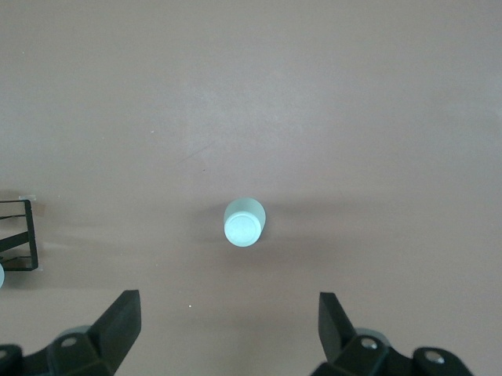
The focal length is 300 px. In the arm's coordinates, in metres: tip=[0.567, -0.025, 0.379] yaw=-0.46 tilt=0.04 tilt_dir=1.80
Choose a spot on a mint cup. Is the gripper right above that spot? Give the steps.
Mint cup: pixel (245, 217)
Going straight down, the gripper lands at: (248, 210)
Offset right in the image ≈ -0.005 m
Offset up in the image ≈ -0.008 m
Image right, in the arm's axes = (cos(yaw), sin(yaw)) = (cos(-0.46), sin(-0.46)) = (0.896, -0.444)
Image up, in the arm's axes = (-sin(yaw), cos(yaw)) = (0.444, 0.896)
Move = offset right × image right + offset up × image up = -0.005 × (0.896, -0.444) + (-0.008) × (0.444, 0.896) = (-0.008, -0.005) m
New position = tip + move = (0.567, -0.025) + (-0.008, -0.005) = (0.559, -0.030) m
Length of the move = √((-0.008)² + (-0.005)²) = 0.009 m
Lined up (within 0.02 m)? 0.009 < 0.02, so yes
